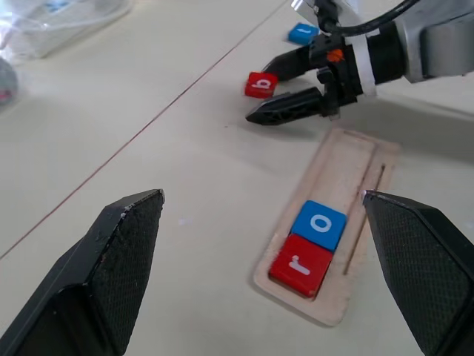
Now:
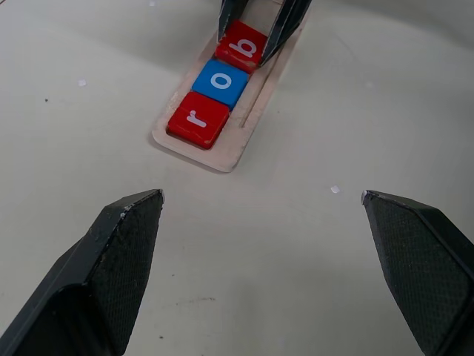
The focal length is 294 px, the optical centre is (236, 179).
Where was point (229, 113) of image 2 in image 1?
[331, 259]
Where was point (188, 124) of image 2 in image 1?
[291, 270]
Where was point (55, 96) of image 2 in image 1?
[165, 232]
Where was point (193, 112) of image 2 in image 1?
[296, 257]
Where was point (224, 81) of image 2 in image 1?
[324, 224]
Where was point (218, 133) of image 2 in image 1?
[321, 282]
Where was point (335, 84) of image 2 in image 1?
hidden
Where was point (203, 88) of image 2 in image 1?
[303, 231]
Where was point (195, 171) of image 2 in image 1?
[298, 323]
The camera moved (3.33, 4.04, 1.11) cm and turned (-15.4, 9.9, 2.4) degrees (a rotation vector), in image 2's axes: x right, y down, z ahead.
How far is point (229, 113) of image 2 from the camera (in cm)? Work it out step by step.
Match in image 1: (331, 259)
Lens distortion: small
Corrected for the turn = (331, 259) rotated by (15.4, -9.9, -2.4) degrees = (276, 174)
Parallax in y = 174 − 113 = 61 px
Pixels from centre = 174 − 179 = -5 px
Depth = (focal length × move down − pixels from centre × move ahead) / parallax = (294 × 4.04 − (-5) × 1.11) / 61 = (1187.76 − (-5.55)) / 61 = 1193.31 / 61 = 19.6 cm
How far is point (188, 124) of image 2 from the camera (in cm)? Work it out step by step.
Match in image 1: (291, 270)
Lens distortion: small
Corrected for the turn = (291, 270) rotated by (15.4, -9.9, -2.4) degrees = (240, 186)
Parallax in y = 186 − 124 = 62 px
Pixels from centre = 186 − 179 = 7 px
Depth = (focal length × move down − pixels from centre × move ahead) / parallax = (294 × 4.04 − 7 × 1.11) / 62 = (1187.76 − 7.77) / 62 = 1179.99 / 62 = 19.0 cm
